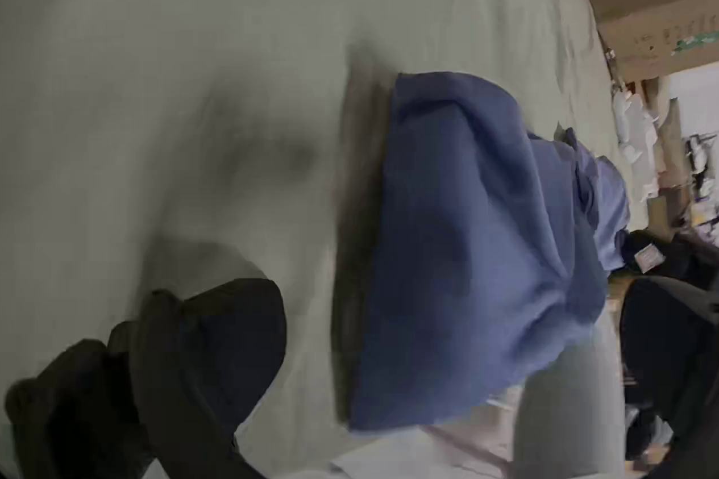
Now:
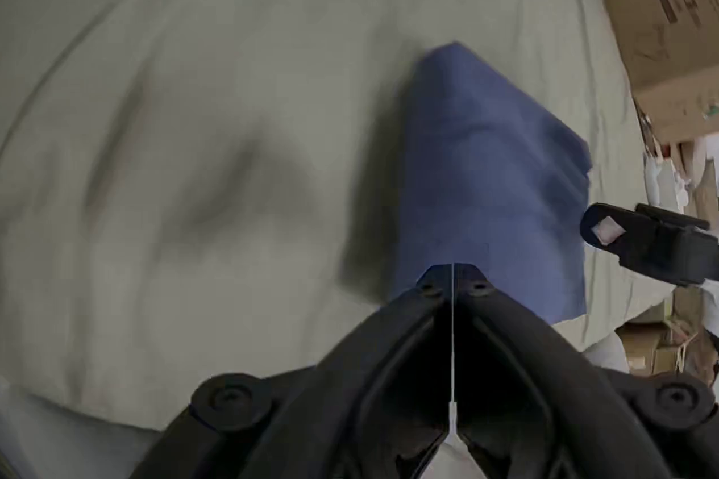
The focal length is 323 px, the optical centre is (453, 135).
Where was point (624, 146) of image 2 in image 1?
[592, 77]
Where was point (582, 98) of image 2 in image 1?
[546, 18]
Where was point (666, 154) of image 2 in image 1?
[632, 90]
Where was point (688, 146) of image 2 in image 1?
[653, 83]
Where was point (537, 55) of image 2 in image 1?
out of view
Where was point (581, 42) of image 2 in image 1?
out of view
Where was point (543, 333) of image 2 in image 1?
on the gripper
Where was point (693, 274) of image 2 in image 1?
moved
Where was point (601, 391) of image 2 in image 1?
on the gripper
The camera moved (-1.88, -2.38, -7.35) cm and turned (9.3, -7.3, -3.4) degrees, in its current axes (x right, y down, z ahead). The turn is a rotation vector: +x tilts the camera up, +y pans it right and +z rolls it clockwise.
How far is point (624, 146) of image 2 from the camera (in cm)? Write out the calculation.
Match in image 1: (592, 77)
Lens distortion: too large to triangulate
Depth ≈ 62.2 cm
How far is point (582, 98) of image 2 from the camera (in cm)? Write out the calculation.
Match in image 1: (546, 18)
Lens distortion: too large to triangulate
Depth ≈ 47.0 cm
